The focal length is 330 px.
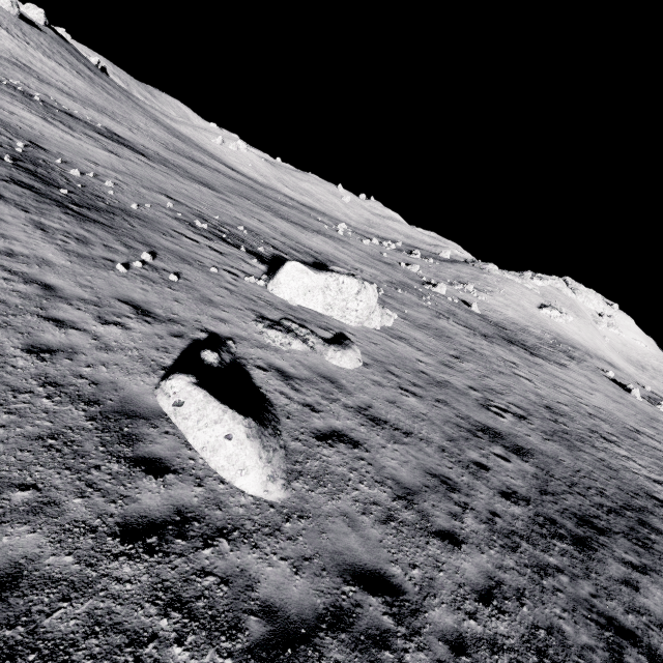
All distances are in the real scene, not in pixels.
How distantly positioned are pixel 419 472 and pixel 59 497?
7122 millimetres

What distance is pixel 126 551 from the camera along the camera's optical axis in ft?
13.1

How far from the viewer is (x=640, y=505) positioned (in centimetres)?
1365

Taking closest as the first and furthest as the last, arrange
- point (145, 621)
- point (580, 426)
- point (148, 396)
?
1. point (145, 621)
2. point (148, 396)
3. point (580, 426)

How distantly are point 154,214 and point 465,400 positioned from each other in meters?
17.6

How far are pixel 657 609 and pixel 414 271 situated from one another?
54.7 m

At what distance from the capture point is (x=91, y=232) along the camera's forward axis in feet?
37.4

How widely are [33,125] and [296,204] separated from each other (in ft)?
173

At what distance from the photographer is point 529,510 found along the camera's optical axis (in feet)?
30.5

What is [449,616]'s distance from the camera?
520 centimetres

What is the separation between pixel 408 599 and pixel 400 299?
2696 centimetres

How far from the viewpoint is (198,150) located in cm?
6138

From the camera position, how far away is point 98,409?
5.58 meters

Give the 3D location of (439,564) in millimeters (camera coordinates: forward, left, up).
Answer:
(6035, -1971, -4234)

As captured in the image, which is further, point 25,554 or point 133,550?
point 133,550

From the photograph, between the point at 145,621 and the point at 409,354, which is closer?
the point at 145,621

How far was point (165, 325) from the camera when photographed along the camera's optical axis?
28.4 ft

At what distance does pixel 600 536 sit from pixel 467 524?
586 cm

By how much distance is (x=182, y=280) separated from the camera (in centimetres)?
1155

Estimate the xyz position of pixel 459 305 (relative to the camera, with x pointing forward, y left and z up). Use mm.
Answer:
(47906, -18489, 3818)

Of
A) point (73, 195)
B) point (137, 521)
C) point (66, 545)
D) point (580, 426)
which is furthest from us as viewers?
point (580, 426)

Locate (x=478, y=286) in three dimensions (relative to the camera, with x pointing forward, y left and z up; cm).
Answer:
(7362, -3256, 1001)

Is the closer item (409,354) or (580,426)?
(409,354)
